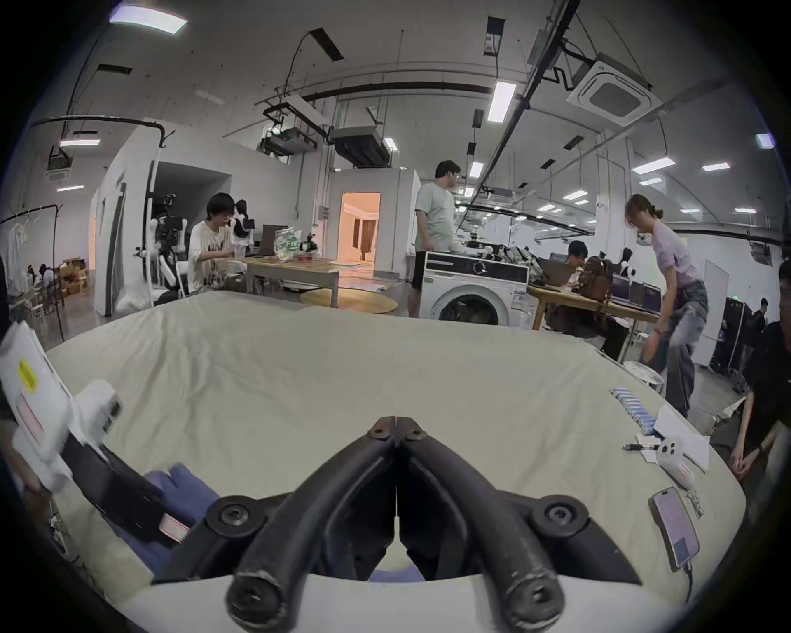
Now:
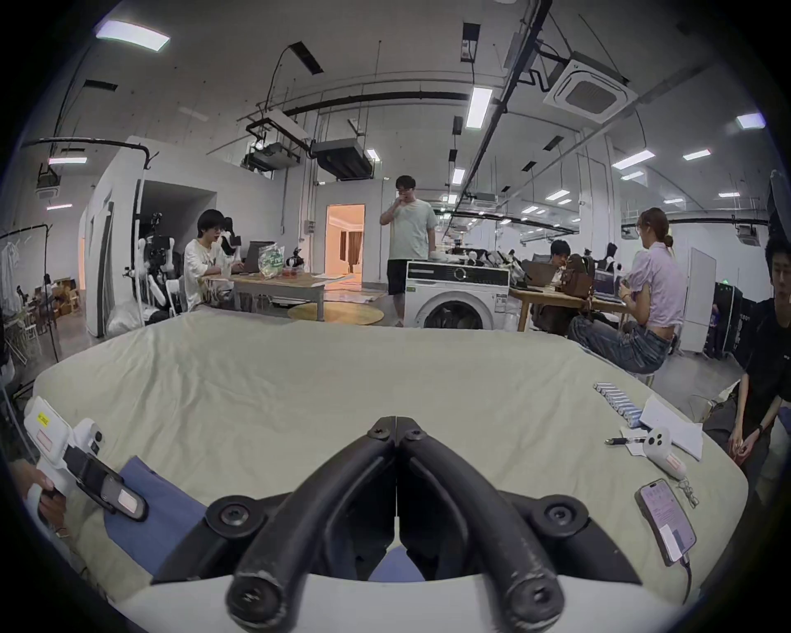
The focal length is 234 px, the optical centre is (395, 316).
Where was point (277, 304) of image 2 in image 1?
[288, 289]
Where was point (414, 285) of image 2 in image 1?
[432, 276]
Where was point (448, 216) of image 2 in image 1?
[463, 209]
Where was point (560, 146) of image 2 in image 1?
[581, 146]
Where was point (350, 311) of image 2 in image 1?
[363, 299]
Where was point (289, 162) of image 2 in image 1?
[306, 148]
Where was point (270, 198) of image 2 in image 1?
[285, 183]
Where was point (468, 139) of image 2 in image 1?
[488, 132]
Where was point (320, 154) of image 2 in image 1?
[337, 141]
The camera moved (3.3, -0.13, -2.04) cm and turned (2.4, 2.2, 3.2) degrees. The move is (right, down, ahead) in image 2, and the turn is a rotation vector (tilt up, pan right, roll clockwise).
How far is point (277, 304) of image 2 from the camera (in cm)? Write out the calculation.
Same point in image 1: (288, 289)
Lens distortion: too large to triangulate
Estimated depth ~ 382.9 cm
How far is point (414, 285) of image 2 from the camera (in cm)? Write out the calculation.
Same point in image 1: (432, 276)
Lens distortion: small
With the camera's turn undone = (432, 276) rotated by (-2.4, -2.2, -3.2) degrees = (421, 284)
Shift in x = 421 - 414 = 7 px, too small to triangulate
Estimated depth ~ 128.4 cm
